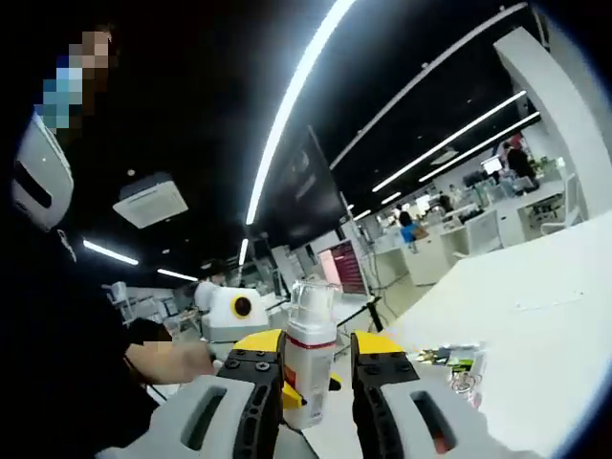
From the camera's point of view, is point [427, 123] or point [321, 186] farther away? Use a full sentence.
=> As for point [321, 186] and point [427, 123], the farther away is point [427, 123].
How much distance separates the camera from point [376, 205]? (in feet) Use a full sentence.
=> Seen from the camera, point [376, 205] lies at a depth of 18.3 ft.
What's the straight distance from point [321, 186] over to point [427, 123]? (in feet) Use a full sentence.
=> The estimated distance from point [427, 123] to point [321, 186] is 13.4 ft.
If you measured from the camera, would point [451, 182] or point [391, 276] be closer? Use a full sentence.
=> Point [451, 182] and point [391, 276] differ in depth, and the closer of them is point [391, 276].
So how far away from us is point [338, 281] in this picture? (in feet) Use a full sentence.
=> The camera's distance to point [338, 281] comes out to 3.0 ft.
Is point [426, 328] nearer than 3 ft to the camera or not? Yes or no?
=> Yes
